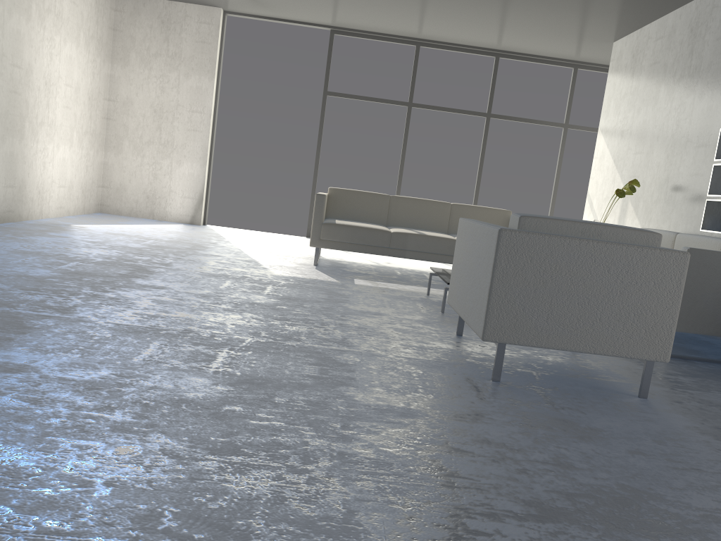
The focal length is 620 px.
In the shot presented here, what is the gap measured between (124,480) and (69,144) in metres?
5.87

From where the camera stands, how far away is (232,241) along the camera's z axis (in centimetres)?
619

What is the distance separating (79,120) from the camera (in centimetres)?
652

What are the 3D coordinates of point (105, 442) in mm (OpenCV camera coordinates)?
(-607, 409, 1488)

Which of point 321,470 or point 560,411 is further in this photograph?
point 560,411

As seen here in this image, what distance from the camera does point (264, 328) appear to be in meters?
2.80

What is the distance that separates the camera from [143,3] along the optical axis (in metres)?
7.09

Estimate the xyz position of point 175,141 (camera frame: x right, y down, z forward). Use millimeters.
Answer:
(-2161, -1511, 7300)

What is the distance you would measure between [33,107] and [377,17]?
11.5 ft

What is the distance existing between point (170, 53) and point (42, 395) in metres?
6.28

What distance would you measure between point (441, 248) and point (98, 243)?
2707mm

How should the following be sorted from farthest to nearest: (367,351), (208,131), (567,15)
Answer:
(208,131), (567,15), (367,351)

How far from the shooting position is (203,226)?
290 inches

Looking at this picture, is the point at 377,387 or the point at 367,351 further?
the point at 367,351

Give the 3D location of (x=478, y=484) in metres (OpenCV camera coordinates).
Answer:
(0.29, 0.52, 1.52)

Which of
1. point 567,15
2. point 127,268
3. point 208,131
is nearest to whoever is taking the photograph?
point 127,268

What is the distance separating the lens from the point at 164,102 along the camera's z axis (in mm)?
7238

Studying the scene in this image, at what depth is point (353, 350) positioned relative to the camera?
8.61 feet

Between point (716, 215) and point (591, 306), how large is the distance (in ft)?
9.04

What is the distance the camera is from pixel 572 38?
6.52 metres

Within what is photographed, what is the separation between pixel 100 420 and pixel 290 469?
0.53 metres

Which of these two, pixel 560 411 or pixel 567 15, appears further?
pixel 567 15

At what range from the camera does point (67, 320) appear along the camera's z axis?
251cm
